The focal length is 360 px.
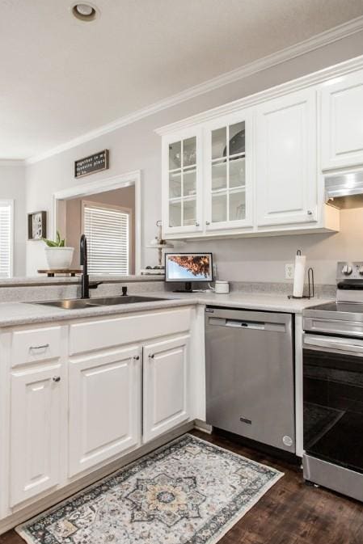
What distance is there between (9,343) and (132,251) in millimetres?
4491

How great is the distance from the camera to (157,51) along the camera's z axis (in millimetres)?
2635

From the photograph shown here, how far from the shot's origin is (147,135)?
3624 millimetres

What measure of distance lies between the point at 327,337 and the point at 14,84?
3.25 meters

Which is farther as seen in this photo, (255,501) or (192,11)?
(192,11)

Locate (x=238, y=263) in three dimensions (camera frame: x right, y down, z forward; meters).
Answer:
(0.46, -0.07, 2.93)

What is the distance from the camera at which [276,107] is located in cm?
233

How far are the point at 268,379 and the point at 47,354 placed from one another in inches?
47.2

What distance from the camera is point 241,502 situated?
5.58 feet

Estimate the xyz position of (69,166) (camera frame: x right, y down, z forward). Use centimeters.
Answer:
(-144, -136, 465)

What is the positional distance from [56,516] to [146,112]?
11.0 ft

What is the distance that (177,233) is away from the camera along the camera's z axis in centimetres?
290

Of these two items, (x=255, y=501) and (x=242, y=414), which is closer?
(x=255, y=501)

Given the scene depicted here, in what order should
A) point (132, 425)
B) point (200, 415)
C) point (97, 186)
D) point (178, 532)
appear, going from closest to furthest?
point (178, 532) → point (132, 425) → point (200, 415) → point (97, 186)

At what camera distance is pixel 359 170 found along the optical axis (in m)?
2.00

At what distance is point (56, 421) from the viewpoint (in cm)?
164

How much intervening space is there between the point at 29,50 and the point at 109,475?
2.89 meters

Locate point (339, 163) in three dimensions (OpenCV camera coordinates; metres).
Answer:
(0.90, -0.62, 2.06)

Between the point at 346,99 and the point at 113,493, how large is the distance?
7.91 feet

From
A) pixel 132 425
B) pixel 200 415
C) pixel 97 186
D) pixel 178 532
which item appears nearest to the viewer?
pixel 178 532

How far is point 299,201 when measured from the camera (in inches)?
88.1

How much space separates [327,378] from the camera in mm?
1797

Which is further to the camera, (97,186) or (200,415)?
(97,186)
